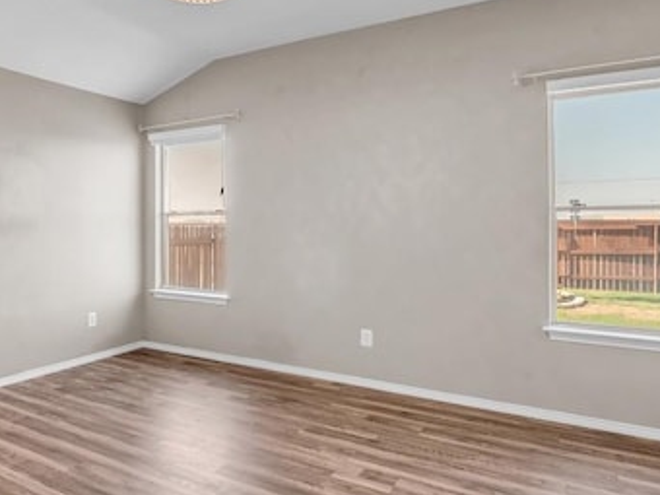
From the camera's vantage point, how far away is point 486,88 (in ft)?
12.0

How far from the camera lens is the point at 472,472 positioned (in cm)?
274

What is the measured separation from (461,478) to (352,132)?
99.1 inches

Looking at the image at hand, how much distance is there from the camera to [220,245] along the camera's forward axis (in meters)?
4.74

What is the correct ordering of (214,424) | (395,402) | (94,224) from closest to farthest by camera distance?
(214,424) → (395,402) → (94,224)

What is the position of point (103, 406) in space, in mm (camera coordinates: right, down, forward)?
(-1584, 1109, 3347)

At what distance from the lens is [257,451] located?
9.23ft

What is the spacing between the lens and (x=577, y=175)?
11.6 ft

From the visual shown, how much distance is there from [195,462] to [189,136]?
10.2 feet

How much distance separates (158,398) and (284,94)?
2.65 metres

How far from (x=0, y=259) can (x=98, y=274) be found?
963 millimetres

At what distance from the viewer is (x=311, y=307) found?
4264mm

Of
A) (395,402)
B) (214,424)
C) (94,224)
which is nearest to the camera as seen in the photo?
(214,424)

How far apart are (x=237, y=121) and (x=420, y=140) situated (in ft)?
5.38

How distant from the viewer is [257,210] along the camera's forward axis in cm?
446

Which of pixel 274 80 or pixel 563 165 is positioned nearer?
pixel 563 165

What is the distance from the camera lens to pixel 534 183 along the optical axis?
3562mm

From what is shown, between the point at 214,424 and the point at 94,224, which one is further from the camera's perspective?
the point at 94,224

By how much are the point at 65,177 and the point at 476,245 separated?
3398mm

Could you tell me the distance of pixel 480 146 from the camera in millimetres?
3689

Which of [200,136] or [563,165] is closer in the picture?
[563,165]

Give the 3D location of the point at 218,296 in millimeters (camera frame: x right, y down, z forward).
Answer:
(-1066, 451, 4648)

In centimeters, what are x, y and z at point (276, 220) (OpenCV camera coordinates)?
(-49, -23, 438)
